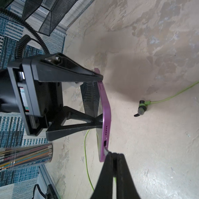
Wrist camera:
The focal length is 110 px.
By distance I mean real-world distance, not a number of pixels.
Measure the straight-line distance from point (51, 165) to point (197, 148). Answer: 60.3 cm.
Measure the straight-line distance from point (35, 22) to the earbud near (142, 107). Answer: 73.8 cm.
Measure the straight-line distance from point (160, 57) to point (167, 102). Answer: 7.9 cm.
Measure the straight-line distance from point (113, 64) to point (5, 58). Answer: 58.4 cm.
